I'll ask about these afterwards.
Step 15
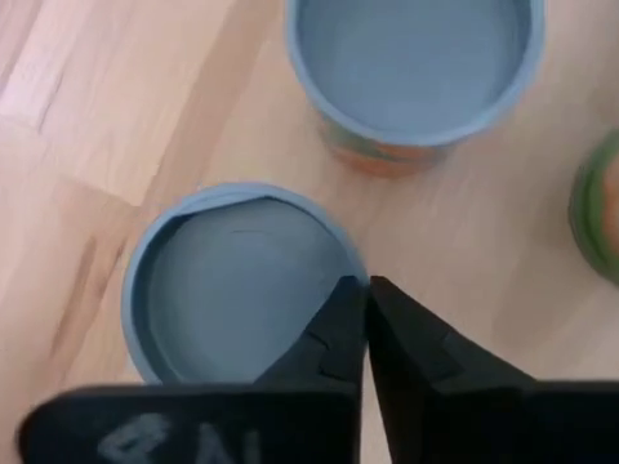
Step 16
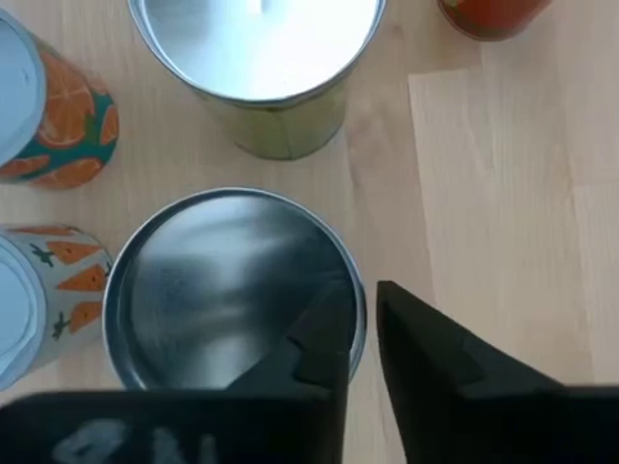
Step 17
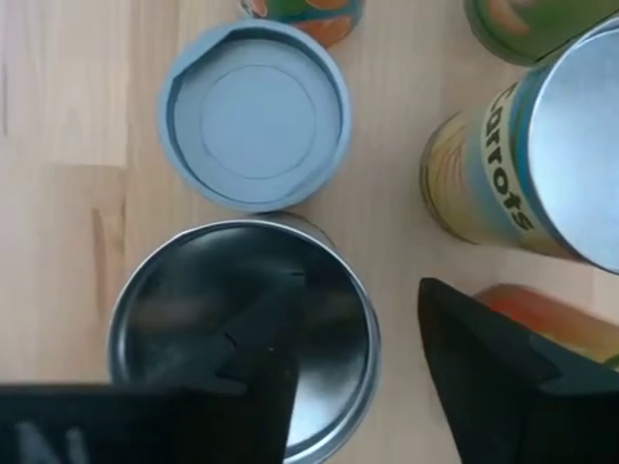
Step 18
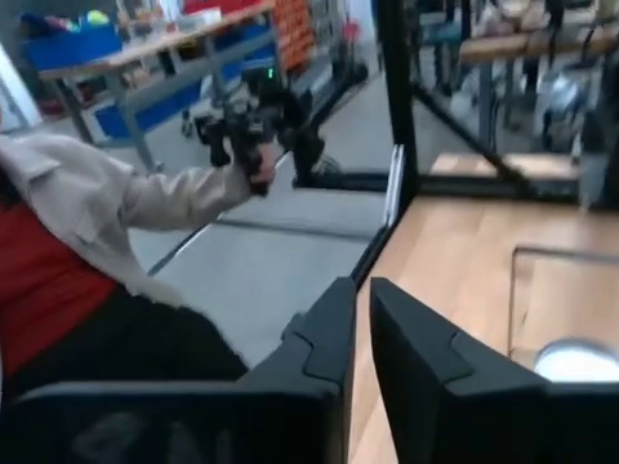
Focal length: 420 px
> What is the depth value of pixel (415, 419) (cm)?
~7.5 cm
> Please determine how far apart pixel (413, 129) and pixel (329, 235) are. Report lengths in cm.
~153.2 cm
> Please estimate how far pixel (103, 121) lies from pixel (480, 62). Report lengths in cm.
~274.2 cm
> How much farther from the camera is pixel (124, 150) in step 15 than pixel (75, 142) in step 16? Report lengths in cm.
4.3 cm
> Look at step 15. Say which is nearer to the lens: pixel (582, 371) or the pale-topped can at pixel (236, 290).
the pale-topped can at pixel (236, 290)
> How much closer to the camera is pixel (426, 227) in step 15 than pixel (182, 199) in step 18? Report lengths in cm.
57.5 cm
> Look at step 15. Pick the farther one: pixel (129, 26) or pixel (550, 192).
pixel (129, 26)
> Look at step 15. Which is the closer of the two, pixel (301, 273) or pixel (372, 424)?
pixel (301, 273)
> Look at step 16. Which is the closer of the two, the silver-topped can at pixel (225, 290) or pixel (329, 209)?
the silver-topped can at pixel (225, 290)
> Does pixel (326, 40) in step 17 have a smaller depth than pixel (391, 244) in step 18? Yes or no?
yes
